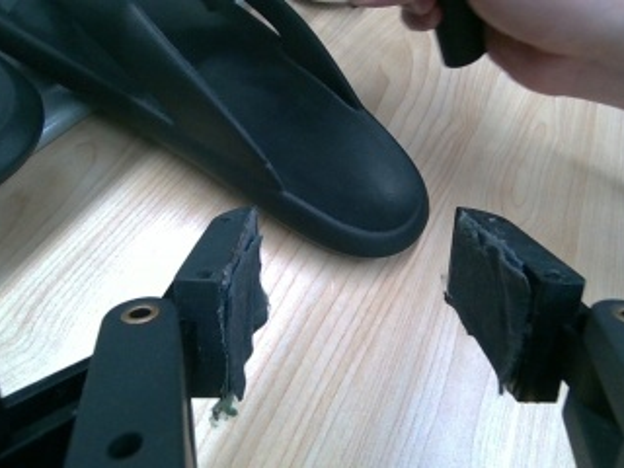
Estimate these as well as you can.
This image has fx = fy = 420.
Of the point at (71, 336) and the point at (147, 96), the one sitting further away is the point at (147, 96).
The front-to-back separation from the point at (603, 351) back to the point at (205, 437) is 10cm.
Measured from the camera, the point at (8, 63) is 19cm away.
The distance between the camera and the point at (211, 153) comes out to 20cm.
